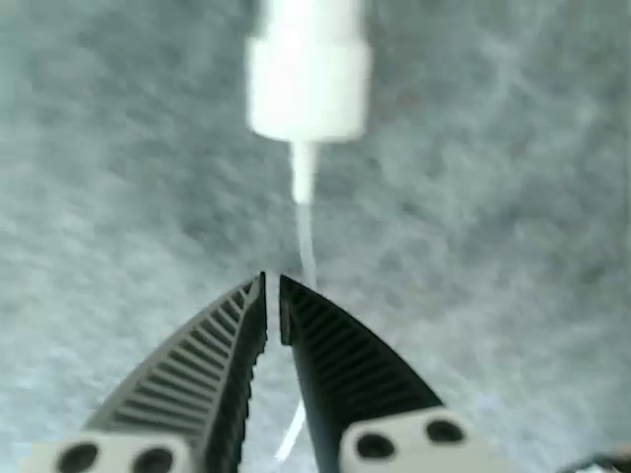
Is point (x=595, y=423) less than 8.8 cm out from the lens?
a: Yes
b: No
b
Can you tell how far point (x=607, y=120) is from the camera?
a: 5.7 cm
b: 11.3 cm
b
Point (x=607, y=120) from point (x=595, y=423), distance?
a: 12.9 cm
b: 41.9 cm
c: 7.2 cm
d: 23.3 cm
a
Could you check which is nearer to the camera, point (x=471, y=170) or point (x=573, y=443)?
a: point (x=573, y=443)
b: point (x=471, y=170)
b
Point (x=615, y=449) or point (x=448, y=291): which one is nearer the camera?
a: point (x=615, y=449)
b: point (x=448, y=291)
b
Range to point (x=195, y=48)?
a: 90.6 cm
b: 9.4 cm
c: 20.0 cm
d: 42.5 cm
b
dist point (x=448, y=291) to point (x=615, y=449)?
a: 7.0 cm
b: 12.8 cm
b
If I drew a straight line from point (x=471, y=170) to point (x=195, y=48), how long would it be?
a: 14.5 cm
b: 7.2 cm
b
